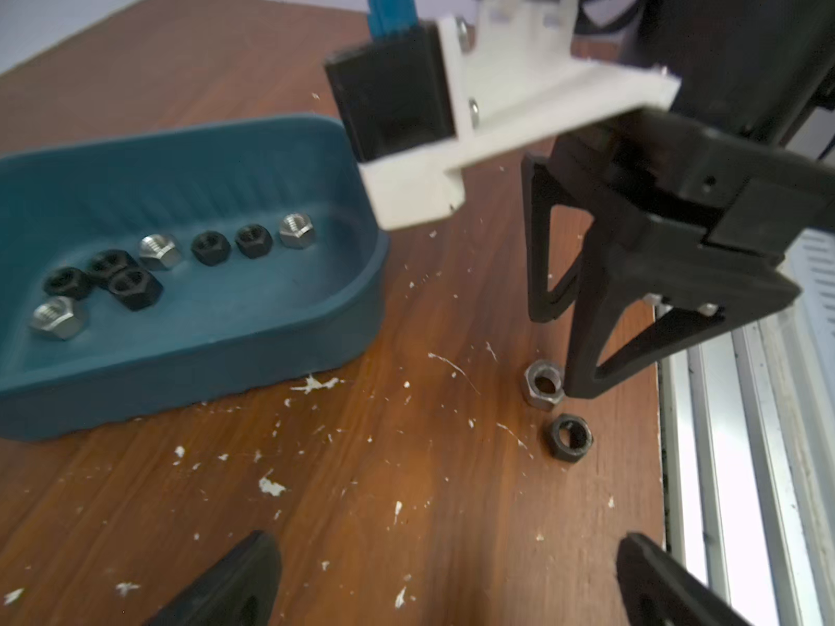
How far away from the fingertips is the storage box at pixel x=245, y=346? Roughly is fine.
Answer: 122 millimetres
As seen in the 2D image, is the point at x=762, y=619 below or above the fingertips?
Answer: below
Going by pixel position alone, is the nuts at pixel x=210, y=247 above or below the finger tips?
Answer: above
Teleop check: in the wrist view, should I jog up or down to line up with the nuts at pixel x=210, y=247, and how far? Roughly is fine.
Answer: up by 30 millimetres
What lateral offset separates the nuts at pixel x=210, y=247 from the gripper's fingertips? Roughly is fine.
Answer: left by 168 millimetres
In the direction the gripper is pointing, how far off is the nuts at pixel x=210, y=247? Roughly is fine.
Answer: 192 millimetres
